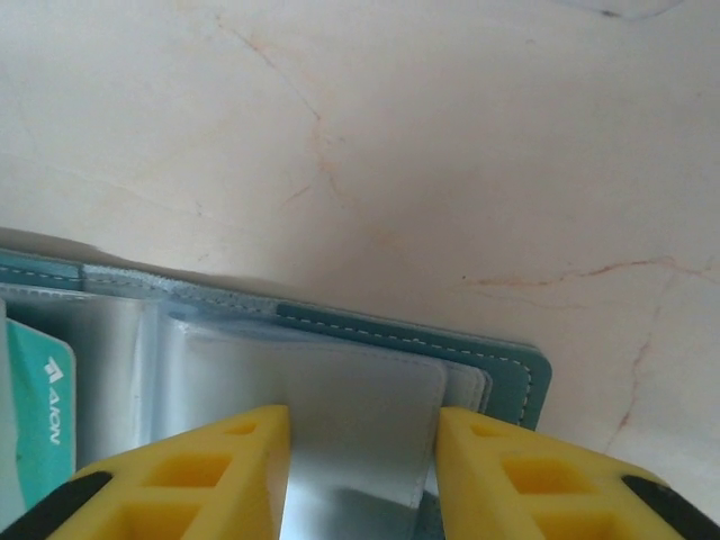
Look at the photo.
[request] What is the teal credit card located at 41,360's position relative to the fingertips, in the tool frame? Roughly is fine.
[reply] Travel 63 millimeters to the left, 19 millimeters up and 2 millimeters back.
